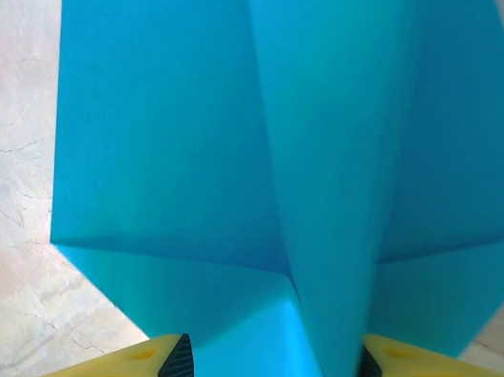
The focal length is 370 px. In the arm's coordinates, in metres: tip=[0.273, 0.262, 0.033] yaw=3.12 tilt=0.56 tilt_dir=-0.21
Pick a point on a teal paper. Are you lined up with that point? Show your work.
Teal paper: pixel (232, 177)
Where the gripper would land: (296, 320)
Offset right in the image ~ -0.024 m
Offset up in the image ~ 0.036 m
Image right, in the arm's axes = (cos(yaw), sin(yaw)) = (cos(3.12), sin(3.12)) = (-1.000, 0.022)
Image up, in the arm's axes = (-sin(yaw), cos(yaw)) = (-0.022, -1.000)
Move = offset right * image right + offset up * image up = -0.024 * (-1.000, 0.022) + 0.036 * (-0.022, -1.000) = (0.023, -0.037) m
Goal = tip + move = (0.273, 0.262) + (0.023, -0.037) = (0.296, 0.225) m
Length of the move = sqrt(0.023**2 + (-0.037)**2) = 0.044 m
Lined up (within 0.02 m)? 0.044 >= 0.02, so no
